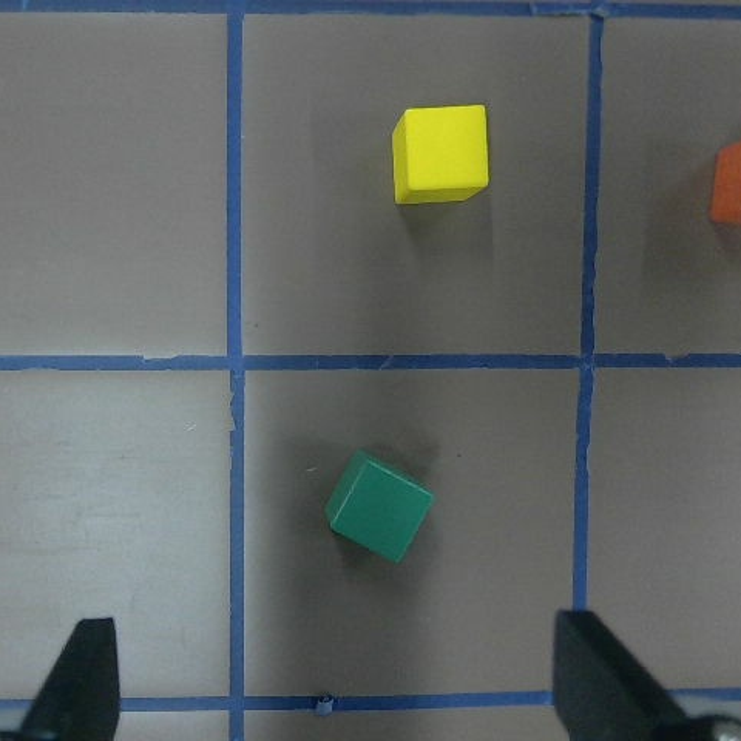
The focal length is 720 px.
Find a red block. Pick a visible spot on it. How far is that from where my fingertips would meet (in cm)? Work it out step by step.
Where the fingertips would meet: pixel (329, 630), depth ≈ 16.0 cm
Red block: pixel (738, 192), depth ≈ 46.1 cm
Ahead = object depth − fingertip depth = 46.1 − 16.0 = 30.1 cm
Right of the fingertips ≈ 28.8 cm
Down from the fingertips ≈ -17.5 cm
Total distance = √(ahead² + right² + down²) = √(30.1² + 28.8² + (-17.5)²) = 45.2 cm
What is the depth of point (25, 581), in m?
0.493
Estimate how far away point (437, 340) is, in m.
0.491
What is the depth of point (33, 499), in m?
0.491
